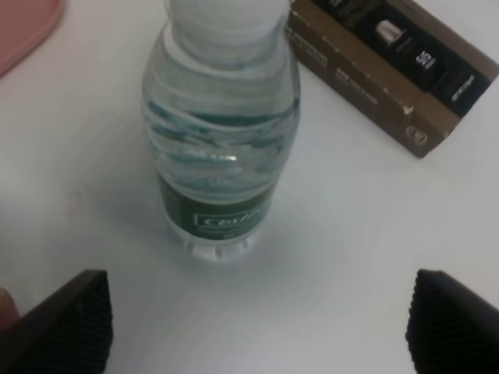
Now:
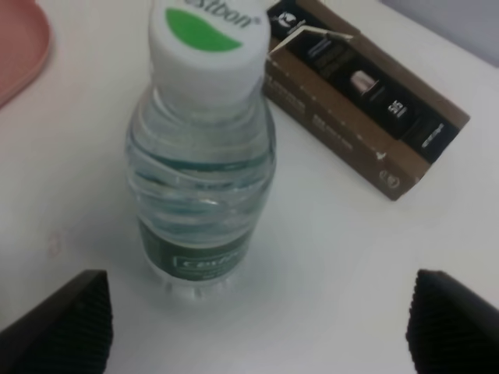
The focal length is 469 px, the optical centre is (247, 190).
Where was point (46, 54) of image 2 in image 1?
[58, 11]
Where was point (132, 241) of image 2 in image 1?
[151, 201]
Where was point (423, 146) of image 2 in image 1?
[453, 99]
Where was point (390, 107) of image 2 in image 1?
[418, 58]
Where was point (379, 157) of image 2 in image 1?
[406, 112]
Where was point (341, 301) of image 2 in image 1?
[365, 261]
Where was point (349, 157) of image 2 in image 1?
[374, 112]
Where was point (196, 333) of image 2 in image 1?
[218, 292]
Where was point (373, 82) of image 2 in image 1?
[400, 32]
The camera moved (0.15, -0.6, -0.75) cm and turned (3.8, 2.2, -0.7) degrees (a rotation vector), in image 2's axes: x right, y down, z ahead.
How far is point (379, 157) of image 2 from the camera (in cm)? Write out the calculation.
Match in image 1: (406, 112)
Lens distortion: small
With the camera's turn undone = (406, 112) rotated by (-3.8, -2.2, 0.7) degrees = (386, 146)
Shift in y = 146 - 157 = -11 px
Pixels from centre = 146 - 190 = -44 px
Depth = (focal length × move down - pixels from centre × move ahead) / shift = (469 × (-0.6) - (-44) × (-0.75)) / (-11) = (-281.4 - 33) / (-11) = -314.4 / (-11) = 28.6 cm
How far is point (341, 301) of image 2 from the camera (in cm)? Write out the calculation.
Match in image 1: (365, 261)
Lens distortion: small
With the camera's turn undone = (365, 261) rotated by (-3.8, -2.2, 0.7) degrees = (346, 294)
Shift in y = 294 - 301 = -7 px, too small to triangulate
Depth by eye ≈ 28.0 cm
